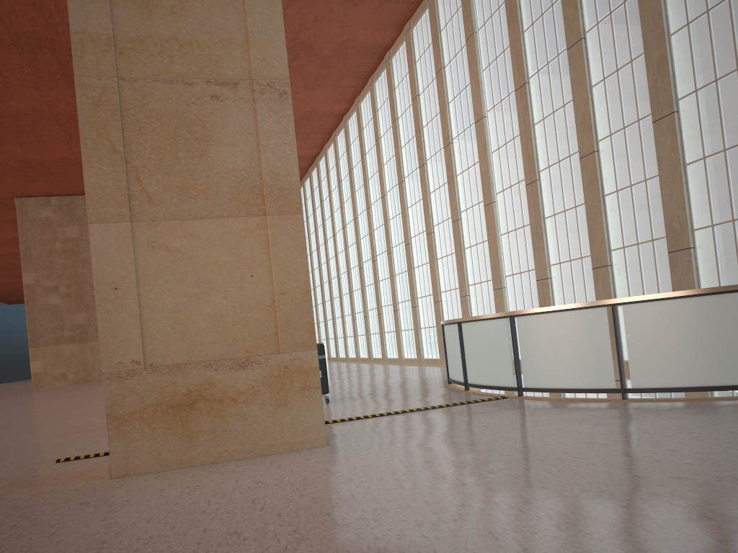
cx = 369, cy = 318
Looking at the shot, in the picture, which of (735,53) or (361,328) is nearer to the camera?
(735,53)

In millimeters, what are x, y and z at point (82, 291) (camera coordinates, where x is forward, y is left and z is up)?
(58624, 26334, 2419)

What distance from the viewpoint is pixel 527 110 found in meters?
22.7

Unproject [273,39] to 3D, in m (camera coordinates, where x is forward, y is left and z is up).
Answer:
(9.68, 1.45, 4.23)

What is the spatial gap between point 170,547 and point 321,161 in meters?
50.9

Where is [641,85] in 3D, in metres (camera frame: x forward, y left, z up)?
(17.48, -7.46, 6.39)

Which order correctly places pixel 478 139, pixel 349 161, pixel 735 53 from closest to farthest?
1. pixel 735 53
2. pixel 478 139
3. pixel 349 161

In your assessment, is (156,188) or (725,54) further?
(725,54)

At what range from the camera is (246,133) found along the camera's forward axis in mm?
9520

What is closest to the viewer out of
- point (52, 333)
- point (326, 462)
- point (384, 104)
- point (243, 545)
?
point (243, 545)

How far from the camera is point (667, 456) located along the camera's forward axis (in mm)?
6609

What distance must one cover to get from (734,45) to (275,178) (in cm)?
1166

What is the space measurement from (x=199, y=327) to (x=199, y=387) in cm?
86

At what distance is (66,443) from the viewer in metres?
13.3

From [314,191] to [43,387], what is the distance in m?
30.1

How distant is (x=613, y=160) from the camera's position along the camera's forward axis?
61.7 ft

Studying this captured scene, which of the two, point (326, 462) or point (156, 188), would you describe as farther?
point (156, 188)

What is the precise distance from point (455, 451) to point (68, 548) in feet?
14.8

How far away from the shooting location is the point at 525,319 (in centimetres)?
1268

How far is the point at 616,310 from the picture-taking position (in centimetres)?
1106

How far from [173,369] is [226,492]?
8.29 feet

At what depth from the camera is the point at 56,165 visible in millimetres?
49516

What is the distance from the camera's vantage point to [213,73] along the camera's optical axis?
9.43m
